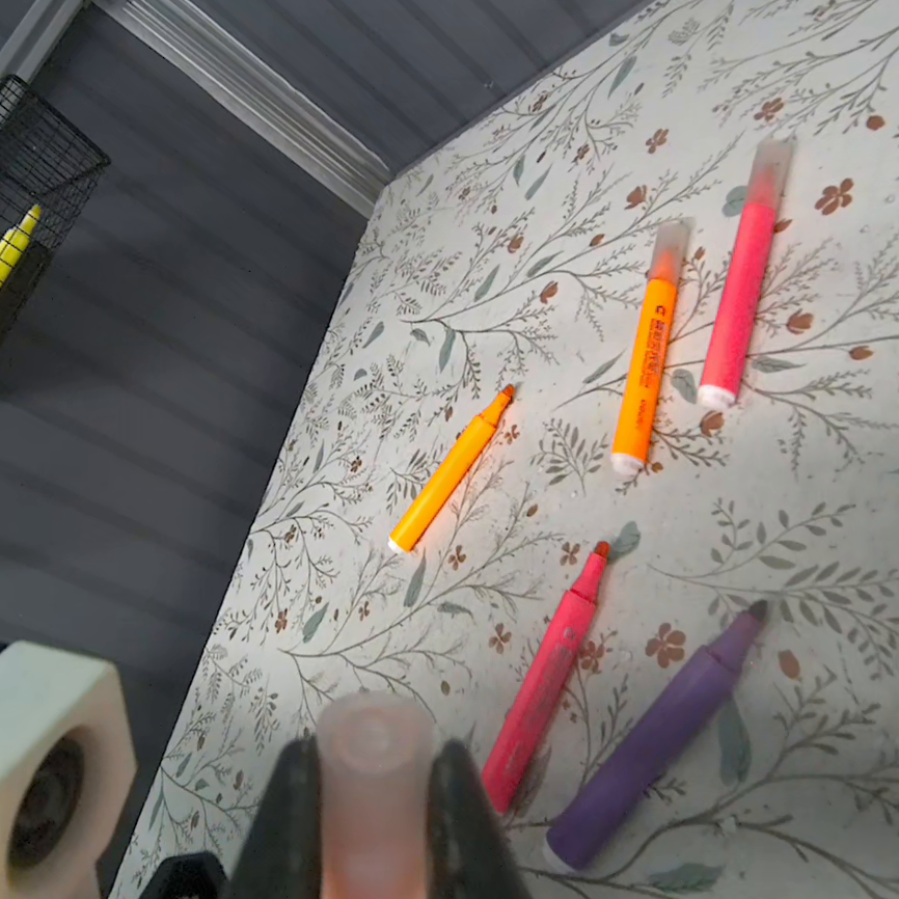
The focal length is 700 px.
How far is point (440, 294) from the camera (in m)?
0.577
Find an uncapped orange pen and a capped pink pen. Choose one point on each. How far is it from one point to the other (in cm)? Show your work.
Uncapped orange pen: at (450, 473), depth ~ 43.4 cm
Capped pink pen: at (738, 283), depth ~ 31.8 cm
Difference in the image plane ~ 15.3 cm
Depth difference = 43.4 - 31.8 = 11.6 cm
Straight-line distance = sqrt(difference in the image plane**2 + depth difference**2) = sqrt(15.3**2 + 11.6**2) = 19.2 cm
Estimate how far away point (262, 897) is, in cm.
6.6
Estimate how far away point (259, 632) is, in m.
0.560
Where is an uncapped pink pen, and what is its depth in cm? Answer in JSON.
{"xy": [546, 683], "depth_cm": 30.7}
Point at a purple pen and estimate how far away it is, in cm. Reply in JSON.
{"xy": [660, 738], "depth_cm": 25.5}
